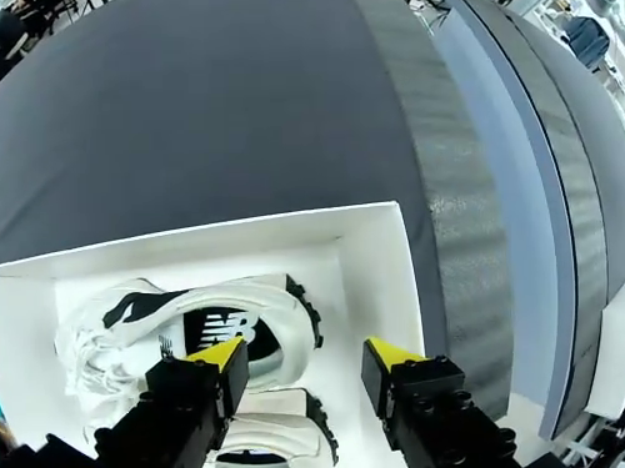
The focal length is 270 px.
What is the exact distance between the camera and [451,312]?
27.0 cm

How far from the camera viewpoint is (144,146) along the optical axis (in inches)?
10.20

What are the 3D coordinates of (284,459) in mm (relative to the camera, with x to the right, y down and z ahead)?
(-26, 219, 185)

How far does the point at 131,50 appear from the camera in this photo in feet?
0.917

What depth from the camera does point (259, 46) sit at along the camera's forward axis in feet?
0.975

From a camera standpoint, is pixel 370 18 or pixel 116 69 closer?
pixel 116 69

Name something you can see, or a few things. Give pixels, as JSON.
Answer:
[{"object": "shoe", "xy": [236, 311]}]

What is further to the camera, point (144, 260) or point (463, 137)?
point (463, 137)

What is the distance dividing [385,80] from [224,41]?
0.238m

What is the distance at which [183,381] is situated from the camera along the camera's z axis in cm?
7.2

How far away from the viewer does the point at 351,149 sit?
0.283 meters

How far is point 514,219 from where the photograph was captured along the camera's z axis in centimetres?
48.9

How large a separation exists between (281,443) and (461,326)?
9.41 inches

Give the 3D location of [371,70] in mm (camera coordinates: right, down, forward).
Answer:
(83, -226, 308)

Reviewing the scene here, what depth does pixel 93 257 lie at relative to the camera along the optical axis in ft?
0.444

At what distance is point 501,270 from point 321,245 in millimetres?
251

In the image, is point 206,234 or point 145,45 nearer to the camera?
point 206,234

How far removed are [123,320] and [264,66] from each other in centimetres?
32.7
